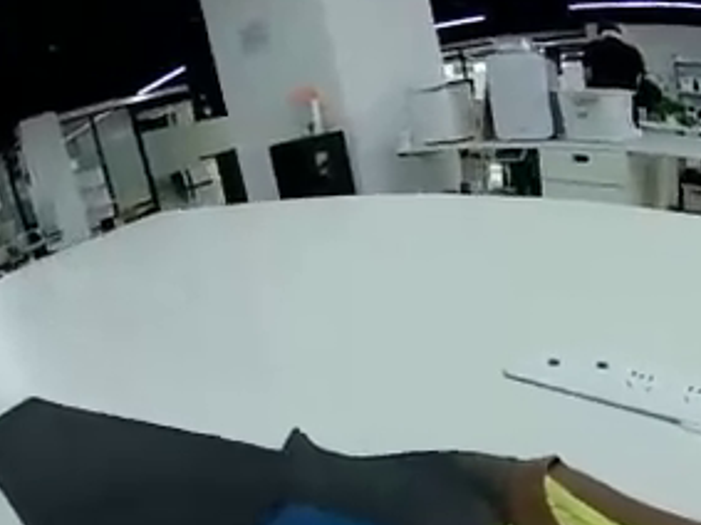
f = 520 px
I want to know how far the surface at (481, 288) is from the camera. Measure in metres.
Its depth is about 0.499 m.
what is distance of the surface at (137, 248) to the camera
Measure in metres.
1.119 m, roughly.
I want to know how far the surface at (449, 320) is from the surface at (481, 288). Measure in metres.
Best guess: 0.081 m.
